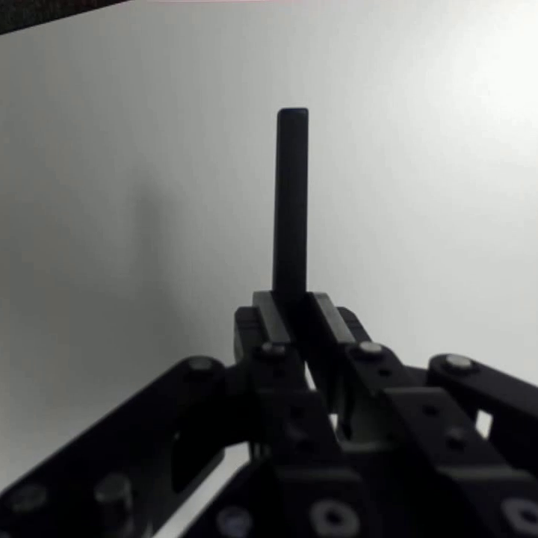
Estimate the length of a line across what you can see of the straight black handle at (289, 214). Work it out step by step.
Physical size ≈ 6.1 cm
Opposite edges: (289, 304), (291, 108)
Apparent size = √((291 - 289)² + (304 - 108)²) = 196 px
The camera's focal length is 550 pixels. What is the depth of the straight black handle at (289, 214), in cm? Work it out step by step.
Distance from the camera = focal length · physical size / apparent size = 550 · 6.1 / 196 = 17.1 cm
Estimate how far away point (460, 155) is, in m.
0.28
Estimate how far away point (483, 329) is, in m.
0.29
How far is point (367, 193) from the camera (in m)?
0.29
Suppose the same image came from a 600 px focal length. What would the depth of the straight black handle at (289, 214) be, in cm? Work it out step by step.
Distance from the camera = focal length · physical size / apparent size = 600 · 6.1 / 196 = 18.7 cm
